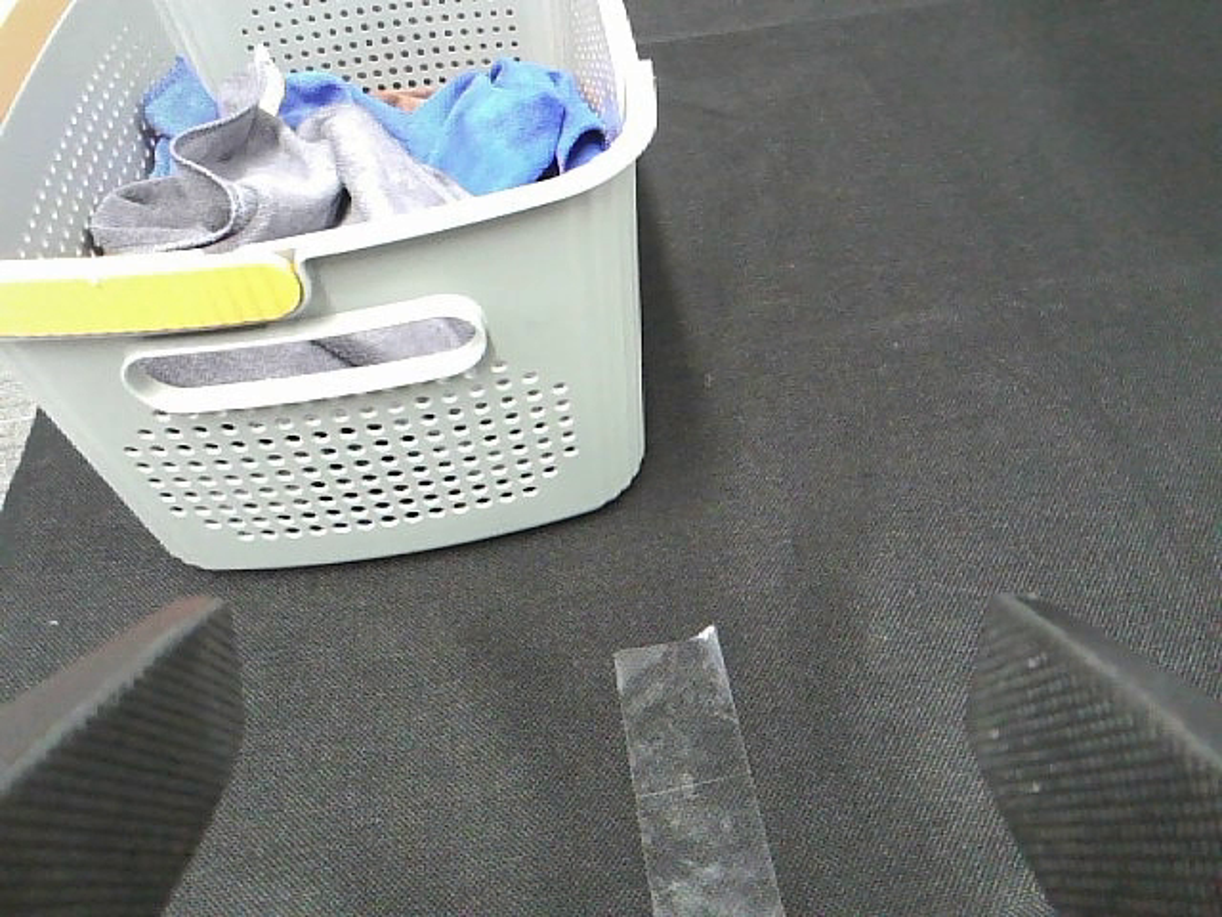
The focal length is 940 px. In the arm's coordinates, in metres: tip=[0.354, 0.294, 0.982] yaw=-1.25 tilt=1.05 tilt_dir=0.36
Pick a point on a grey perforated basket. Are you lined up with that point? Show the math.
Grey perforated basket: at (380, 442)
Spot straight below the gripper: below the image
Offset right in the image ≈ -0.096 m
Offset up in the image ≈ 0.169 m
Image right, in the arm's axes = (cos(yaw), sin(yaw)) = (cos(-1.25), sin(-1.25)) = (0.315, -0.949)
Image up, in the arm's axes = (-sin(yaw), cos(yaw)) = (0.949, 0.315)
Move = offset right · image right + offset up · image up = -0.096 · (0.315, -0.949) + 0.169 · (0.949, 0.315) = (0.130, 0.144) m
New position = tip + move = (0.354, 0.294) + (0.130, 0.144) = (0.484, 0.438) m
Length of the move = √(0.130² + 0.144²) = 0.194 m
Lined up (within 0.02 m)? 0.194 ≥ 0.02, so no
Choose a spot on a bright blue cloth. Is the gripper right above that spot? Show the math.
Bright blue cloth: at (501, 111)
Spot straight below the gripper: below the image
Offset right in the image ≈ -0.065 m
Offset up in the image ≈ 0.396 m
Image right, in the arm's axes = (cos(yaw), sin(yaw)) = (cos(-1.25), sin(-1.25)) = (0.315, -0.949)
Image up, in the arm's axes = (-sin(yaw), cos(yaw)) = (0.949, 0.315)
Move = offset right · image right + offset up · image up = -0.065 · (0.315, -0.949) + 0.396 · (0.949, 0.315) = (0.355, 0.186) m
New position = tip + move = (0.354, 0.294) + (0.355, 0.186) = (0.709, 0.480) m
Length of the move = √(0.355² + 0.186²) = 0.401 m
Lined up (within 0.02 m)? 0.401 ≥ 0.02, so no
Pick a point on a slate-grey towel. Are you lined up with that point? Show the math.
Slate-grey towel: at (287, 182)
Spot straight below the gripper: below the image
Offset right in the image ≈ -0.157 m
Offset up in the image ≈ 0.314 m
Image right, in the arm's axes = (cos(yaw), sin(yaw)) = (cos(-1.25), sin(-1.25)) = (0.315, -0.949)
Image up, in the arm's axes = (-sin(yaw), cos(yaw)) = (0.949, 0.315)
Move = offset right · image right + offset up · image up = -0.157 · (0.315, -0.949) + 0.314 · (0.949, 0.315) = (0.249, 0.248) m
New position = tip + move = (0.354, 0.294) + (0.249, 0.248) = (0.603, 0.542) m
Length of the move = √(0.249² + 0.248²) = 0.351 m
Lined up (within 0.02 m)? 0.351 ≥ 0.02, so no
